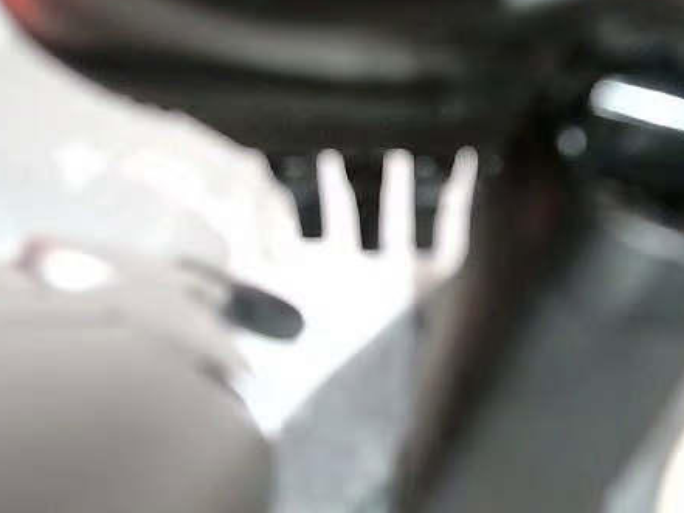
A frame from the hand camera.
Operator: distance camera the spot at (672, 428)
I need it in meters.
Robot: 0.240 meters
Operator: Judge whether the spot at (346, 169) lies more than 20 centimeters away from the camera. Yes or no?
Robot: no
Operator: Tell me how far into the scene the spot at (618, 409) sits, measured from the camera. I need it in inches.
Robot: 2.6 inches
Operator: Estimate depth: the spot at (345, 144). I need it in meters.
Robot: 0.072 meters
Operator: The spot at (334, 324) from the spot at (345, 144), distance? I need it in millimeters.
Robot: 509 millimeters
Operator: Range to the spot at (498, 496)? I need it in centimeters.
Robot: 9.4 centimeters
